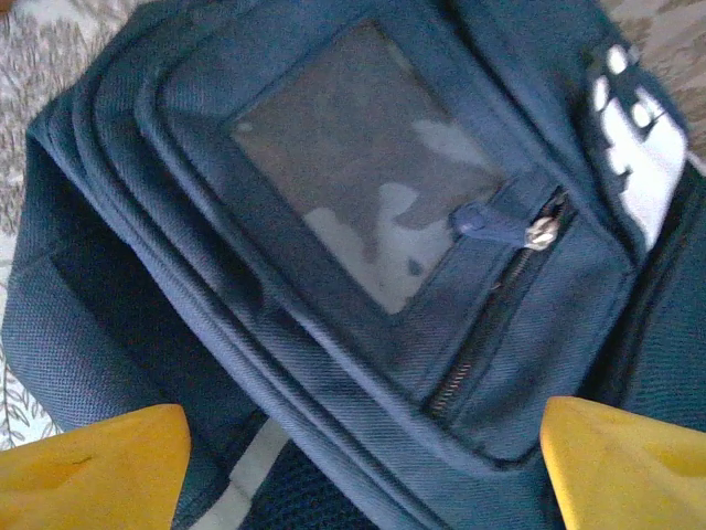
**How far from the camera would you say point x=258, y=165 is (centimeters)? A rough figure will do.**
13 cm

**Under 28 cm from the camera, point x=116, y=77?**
Yep

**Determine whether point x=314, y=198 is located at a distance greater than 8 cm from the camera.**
Yep

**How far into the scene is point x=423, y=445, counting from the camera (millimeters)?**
125 mm

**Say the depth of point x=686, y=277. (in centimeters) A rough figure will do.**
20 cm

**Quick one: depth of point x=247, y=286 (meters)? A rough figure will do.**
0.12 m

